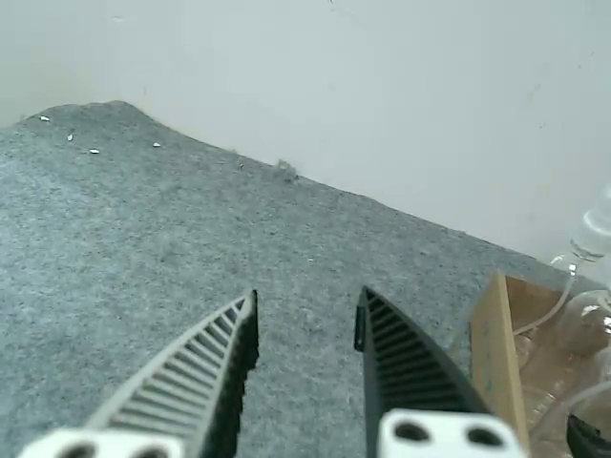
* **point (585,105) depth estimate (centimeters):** 37.4
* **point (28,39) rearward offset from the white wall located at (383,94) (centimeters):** 10.0
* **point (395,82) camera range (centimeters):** 43.1
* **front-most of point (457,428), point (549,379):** point (457,428)
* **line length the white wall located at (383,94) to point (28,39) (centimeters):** 45.3
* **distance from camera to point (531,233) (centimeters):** 46.1
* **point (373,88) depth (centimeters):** 44.3
